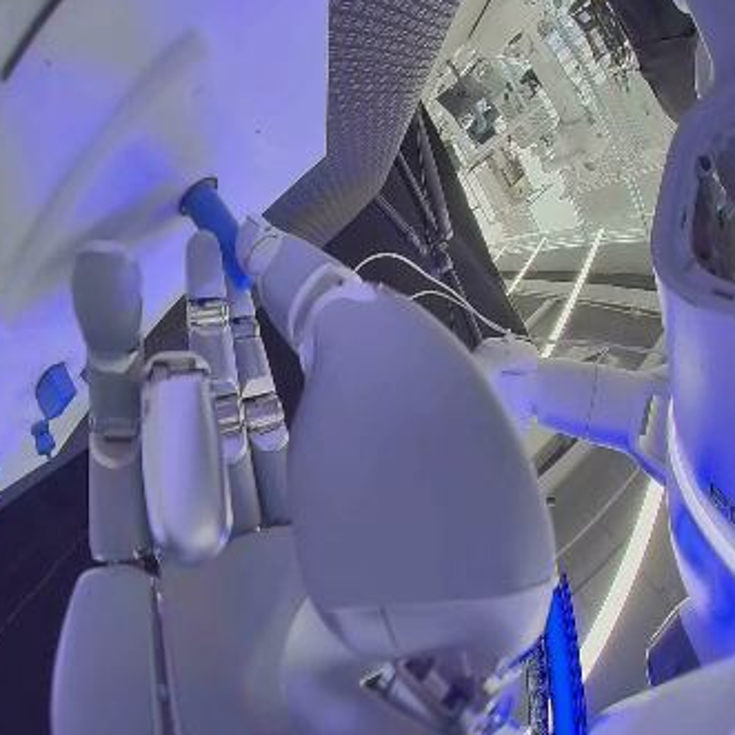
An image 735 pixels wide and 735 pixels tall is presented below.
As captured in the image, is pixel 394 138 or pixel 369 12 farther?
pixel 394 138

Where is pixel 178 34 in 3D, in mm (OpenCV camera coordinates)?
(-47, -72, 49)

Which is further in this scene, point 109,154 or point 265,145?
point 265,145

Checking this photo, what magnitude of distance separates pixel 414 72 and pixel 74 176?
8.87 inches

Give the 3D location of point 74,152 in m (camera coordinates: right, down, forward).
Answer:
(-0.076, -0.046, 0.046)

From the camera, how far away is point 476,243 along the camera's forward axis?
1.363 meters

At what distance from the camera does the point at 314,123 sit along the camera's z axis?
0.512 feet

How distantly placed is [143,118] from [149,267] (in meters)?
0.083

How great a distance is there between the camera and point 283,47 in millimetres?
86

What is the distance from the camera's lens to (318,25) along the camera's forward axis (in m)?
0.089

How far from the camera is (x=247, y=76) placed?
8.4 cm

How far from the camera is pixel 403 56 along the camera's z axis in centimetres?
15.7

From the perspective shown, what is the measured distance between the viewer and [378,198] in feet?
1.939

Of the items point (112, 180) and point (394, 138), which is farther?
point (394, 138)

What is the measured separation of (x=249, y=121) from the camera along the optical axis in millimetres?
106

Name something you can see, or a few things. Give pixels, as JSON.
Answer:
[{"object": "small blue peg", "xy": [212, 227]}]

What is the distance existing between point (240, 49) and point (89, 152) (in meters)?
0.056

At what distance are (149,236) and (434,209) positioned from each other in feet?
1.904
